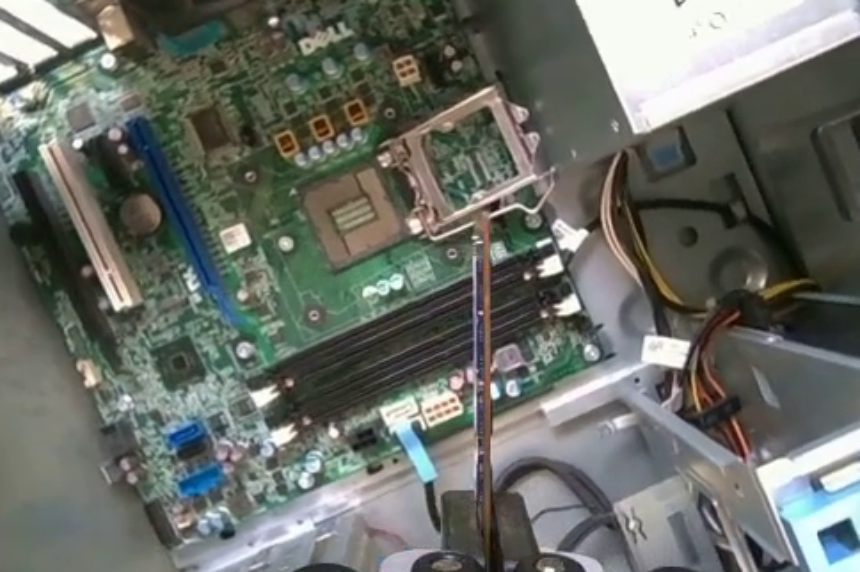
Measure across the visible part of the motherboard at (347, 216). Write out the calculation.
Real size: about 24.9 cm
Edge pixels: (64, 332), (538, 139)
Size in the image = sqrt((538 - 64)^2 + (332 - 139)^2) = 512 px
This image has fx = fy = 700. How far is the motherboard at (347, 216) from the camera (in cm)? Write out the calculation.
Depth = focal length * real size / size in the image = 700 * 24.9 / 512 = 34.0 cm
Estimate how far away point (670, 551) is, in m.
0.32
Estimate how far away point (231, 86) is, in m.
0.34
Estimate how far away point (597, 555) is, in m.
0.37
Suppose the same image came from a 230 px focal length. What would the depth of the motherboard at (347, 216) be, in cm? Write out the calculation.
Depth = focal length * real size / size in the image = 230 * 24.9 / 512 = 11.2 cm
